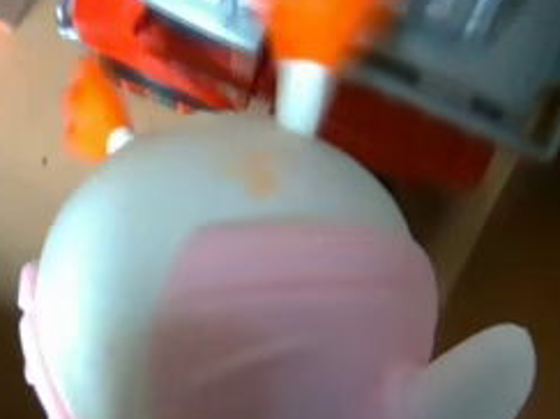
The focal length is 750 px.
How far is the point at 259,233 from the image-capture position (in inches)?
3.35

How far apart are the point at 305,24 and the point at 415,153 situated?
0.171 feet

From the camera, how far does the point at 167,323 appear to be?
0.265ft

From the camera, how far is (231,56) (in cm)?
14.0

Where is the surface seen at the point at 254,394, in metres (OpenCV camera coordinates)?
(-0.003, 0.021, 0.082)

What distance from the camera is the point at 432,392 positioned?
0.088 m

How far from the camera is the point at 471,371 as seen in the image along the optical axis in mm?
90

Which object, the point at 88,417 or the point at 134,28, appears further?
the point at 134,28

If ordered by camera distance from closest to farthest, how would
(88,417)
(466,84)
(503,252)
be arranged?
(88,417) → (466,84) → (503,252)

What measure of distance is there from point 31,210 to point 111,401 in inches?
4.89

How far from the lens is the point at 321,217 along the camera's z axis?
8.9 centimetres

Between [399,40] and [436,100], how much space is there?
0.011 metres

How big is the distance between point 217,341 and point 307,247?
15 mm

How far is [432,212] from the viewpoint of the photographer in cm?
19.8

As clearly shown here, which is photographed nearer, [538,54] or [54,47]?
[538,54]

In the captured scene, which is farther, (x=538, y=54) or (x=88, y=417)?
(x=538, y=54)

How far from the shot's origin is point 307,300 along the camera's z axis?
3.30 inches

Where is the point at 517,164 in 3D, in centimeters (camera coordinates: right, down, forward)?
(6.0, -1.1, 19.6)

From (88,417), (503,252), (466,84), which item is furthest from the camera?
(503,252)

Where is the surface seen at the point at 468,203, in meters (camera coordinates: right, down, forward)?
(0.048, -0.001, 0.198)

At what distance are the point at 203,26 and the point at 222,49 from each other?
1.6cm

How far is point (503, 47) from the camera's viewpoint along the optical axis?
0.123 m
